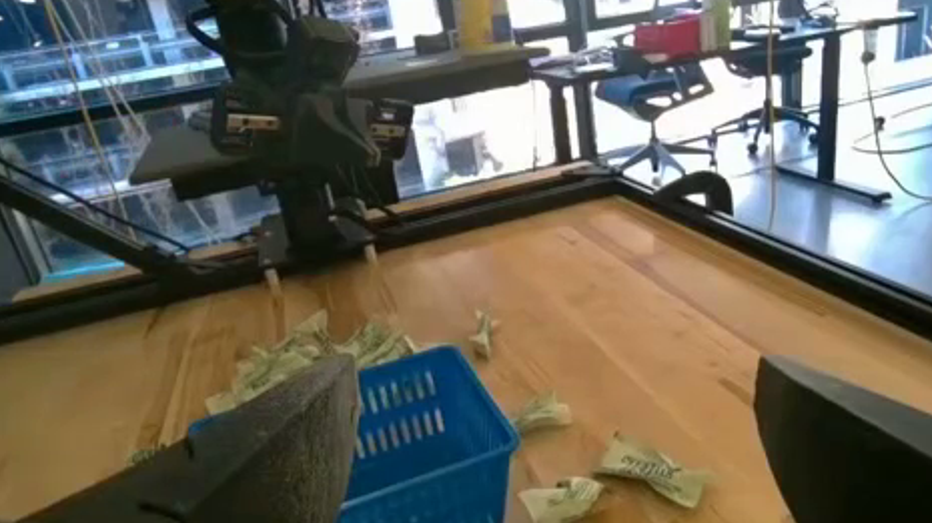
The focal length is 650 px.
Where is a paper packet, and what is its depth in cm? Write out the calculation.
Pixel: (634, 459)
Edges: (606, 451), (701, 490)
Size in the image = √((701 - 606)² + (490 - 451)²) = 103 px
Real size ≈ 5.6 cm
Depth = focal length × real size / size in the image = 650 × 5.6 / 103 = 35.3 cm
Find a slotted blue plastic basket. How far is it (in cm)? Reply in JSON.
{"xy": [423, 507], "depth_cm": 29.9}
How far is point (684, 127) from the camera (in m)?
3.575
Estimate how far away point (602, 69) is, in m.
2.775
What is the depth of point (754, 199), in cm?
338.1
